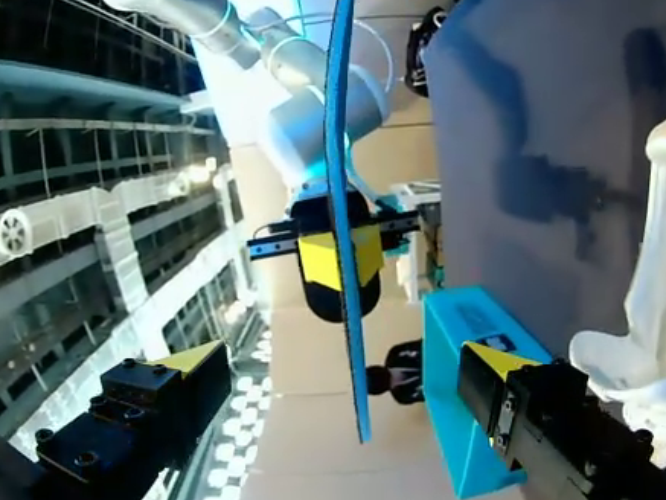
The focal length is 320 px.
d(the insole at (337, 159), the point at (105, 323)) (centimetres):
555.1
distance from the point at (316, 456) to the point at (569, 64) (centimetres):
224.3
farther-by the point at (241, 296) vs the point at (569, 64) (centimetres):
715.3
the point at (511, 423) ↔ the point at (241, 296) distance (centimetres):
774.9
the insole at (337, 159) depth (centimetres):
12.9
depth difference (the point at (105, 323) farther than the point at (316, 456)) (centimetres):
232.8
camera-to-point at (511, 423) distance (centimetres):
6.2
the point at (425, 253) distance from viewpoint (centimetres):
219.7
